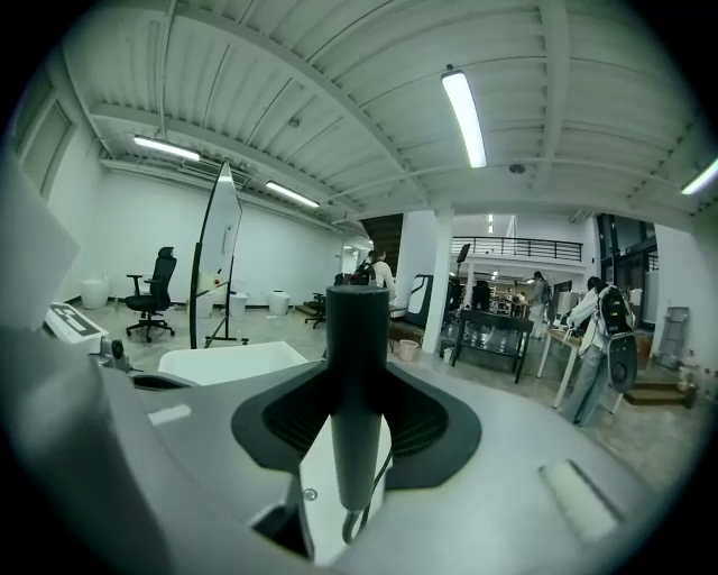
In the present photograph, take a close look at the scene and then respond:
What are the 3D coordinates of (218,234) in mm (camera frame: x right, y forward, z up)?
(-1092, 1064, 370)

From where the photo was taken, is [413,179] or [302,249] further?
[302,249]

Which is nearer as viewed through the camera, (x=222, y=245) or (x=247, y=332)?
(x=222, y=245)

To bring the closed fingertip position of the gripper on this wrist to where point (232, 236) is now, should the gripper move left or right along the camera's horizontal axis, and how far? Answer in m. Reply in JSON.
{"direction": "left", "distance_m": 1.416}

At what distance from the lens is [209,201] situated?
762 millimetres

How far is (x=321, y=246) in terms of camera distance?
511.6 centimetres

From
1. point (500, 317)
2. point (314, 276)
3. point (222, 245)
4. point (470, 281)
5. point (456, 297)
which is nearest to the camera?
point (222, 245)

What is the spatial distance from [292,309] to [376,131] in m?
4.321

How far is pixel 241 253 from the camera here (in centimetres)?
355.2

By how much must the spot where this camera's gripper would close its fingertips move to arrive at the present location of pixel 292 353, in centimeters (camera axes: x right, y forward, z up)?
(-41.0, 85.7, -38.5)

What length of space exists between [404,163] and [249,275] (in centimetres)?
403.8

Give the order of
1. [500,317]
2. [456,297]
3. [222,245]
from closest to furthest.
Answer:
[222,245] < [500,317] < [456,297]

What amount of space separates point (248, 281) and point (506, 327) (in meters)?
5.094

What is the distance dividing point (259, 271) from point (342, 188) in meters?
2.815

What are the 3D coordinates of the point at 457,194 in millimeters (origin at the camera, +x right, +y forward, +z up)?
(1731, 2592, 1553)

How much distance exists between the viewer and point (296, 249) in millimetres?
4572

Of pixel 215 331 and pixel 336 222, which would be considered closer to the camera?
pixel 215 331

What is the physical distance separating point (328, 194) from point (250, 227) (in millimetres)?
2099

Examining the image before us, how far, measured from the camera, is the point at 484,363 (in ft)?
7.345

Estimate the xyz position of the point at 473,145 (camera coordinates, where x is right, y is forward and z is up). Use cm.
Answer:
(115.5, 124.7, 138.4)

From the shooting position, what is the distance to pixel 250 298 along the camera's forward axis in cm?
381.7

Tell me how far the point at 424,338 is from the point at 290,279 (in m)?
3.702

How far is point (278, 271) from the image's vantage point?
428.4cm

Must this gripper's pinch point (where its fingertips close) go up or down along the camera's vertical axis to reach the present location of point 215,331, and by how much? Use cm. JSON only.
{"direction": "down", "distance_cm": 43.3}

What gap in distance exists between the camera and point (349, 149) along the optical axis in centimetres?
208.5

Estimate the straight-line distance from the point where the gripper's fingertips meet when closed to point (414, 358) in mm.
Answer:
2664

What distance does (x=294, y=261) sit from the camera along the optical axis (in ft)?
14.976
